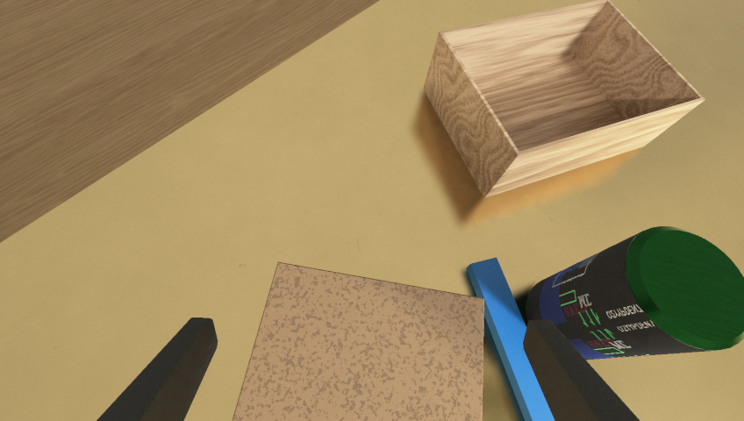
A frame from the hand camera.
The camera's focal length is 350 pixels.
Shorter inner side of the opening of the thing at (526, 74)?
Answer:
139 mm
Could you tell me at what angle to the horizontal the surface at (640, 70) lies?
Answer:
90°
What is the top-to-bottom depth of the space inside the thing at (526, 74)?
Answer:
69 mm
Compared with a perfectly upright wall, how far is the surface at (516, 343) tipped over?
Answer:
90°
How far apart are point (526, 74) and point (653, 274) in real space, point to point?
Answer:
300 mm
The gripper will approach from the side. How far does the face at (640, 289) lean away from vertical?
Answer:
46°
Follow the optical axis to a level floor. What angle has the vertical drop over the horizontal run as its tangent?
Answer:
64°
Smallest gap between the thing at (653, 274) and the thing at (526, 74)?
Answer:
88 mm
